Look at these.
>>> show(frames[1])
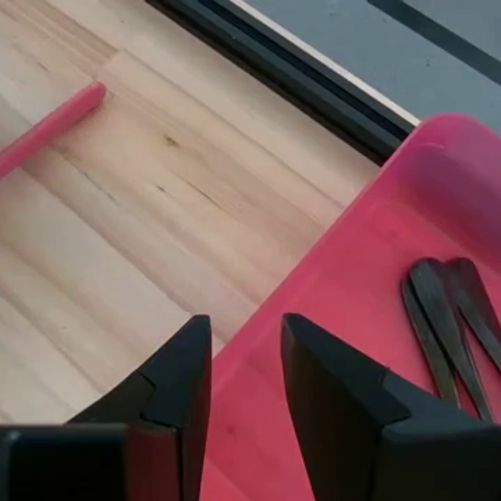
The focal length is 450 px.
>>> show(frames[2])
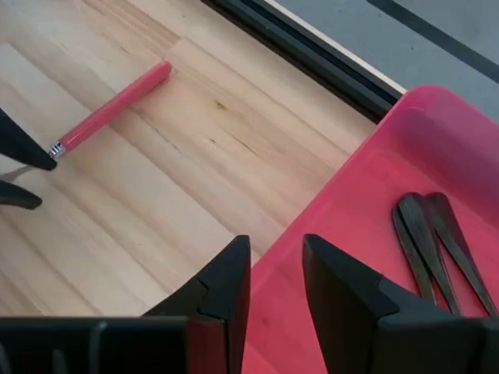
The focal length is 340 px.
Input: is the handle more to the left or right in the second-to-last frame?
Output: left
